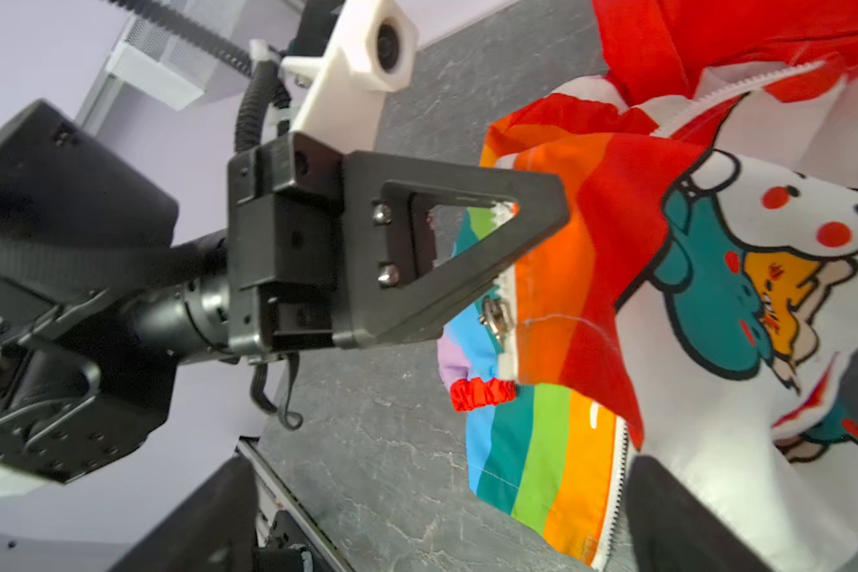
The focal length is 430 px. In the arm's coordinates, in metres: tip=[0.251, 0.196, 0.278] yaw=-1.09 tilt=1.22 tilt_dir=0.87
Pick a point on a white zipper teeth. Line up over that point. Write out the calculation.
White zipper teeth: at (762, 80)
Where the gripper would land: (771, 516)
Offset right in the image ≈ 0.091 m, ignoring height (the point only appears left of the landing spot because of the viewpoint)
Offset up in the image ≈ 0.205 m
Image right, in the arm's axes = (cos(yaw), sin(yaw)) = (cos(-1.09), sin(-1.09)) = (0.462, -0.887)
Image up, in the arm's axes = (-sin(yaw), cos(yaw)) = (0.887, 0.462)
Move = offset right * image right + offset up * image up = 0.091 * (0.462, -0.887) + 0.205 * (0.887, 0.462) = (0.224, 0.014) m
Target = tip + move = (0.251, 0.196) + (0.224, 0.014) = (0.475, 0.210) m
Distance to move = sqrt(0.224^2 + 0.014^2) = 0.224 m
Lined up before moving (within 0.02 m)? 0.224 >= 0.02, so no
